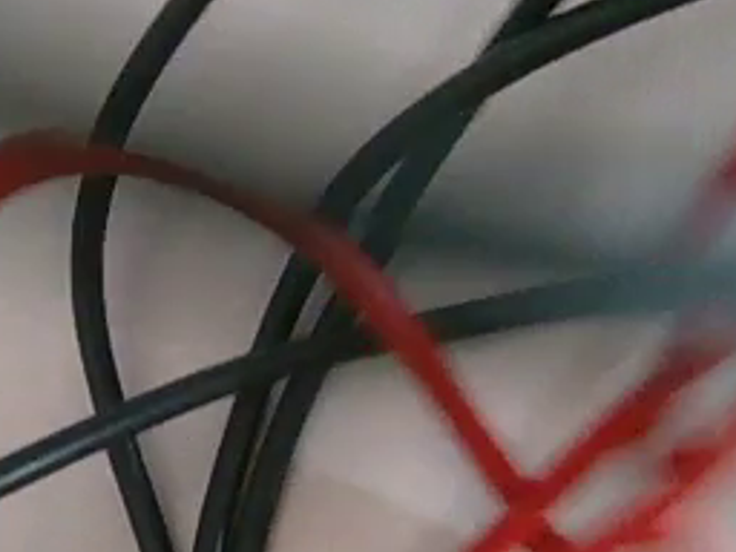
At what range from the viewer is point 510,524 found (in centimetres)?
10.2

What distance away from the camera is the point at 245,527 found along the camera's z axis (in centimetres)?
10.4

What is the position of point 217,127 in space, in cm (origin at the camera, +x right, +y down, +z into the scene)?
(-1.6, -1.5, 11.9)

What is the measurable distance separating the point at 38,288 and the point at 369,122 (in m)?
0.038

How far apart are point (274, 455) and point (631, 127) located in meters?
0.044

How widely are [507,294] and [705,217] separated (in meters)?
0.018

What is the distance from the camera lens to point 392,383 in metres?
0.108

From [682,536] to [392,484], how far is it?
25 millimetres

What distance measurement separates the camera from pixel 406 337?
0.348ft

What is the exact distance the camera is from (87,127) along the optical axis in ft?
0.399

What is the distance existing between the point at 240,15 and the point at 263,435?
0.045 m

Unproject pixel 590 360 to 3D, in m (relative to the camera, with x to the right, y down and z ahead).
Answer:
(0.020, 0.008, 0.105)

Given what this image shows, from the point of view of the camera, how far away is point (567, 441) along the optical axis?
4.08 inches

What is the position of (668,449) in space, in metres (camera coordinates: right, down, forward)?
(0.026, 0.015, 0.102)

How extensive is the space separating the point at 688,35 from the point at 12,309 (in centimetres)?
7.1

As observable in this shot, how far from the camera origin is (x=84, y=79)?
12.4 centimetres

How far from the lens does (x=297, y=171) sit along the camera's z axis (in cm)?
11.6

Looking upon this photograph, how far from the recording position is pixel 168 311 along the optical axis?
4.50 inches
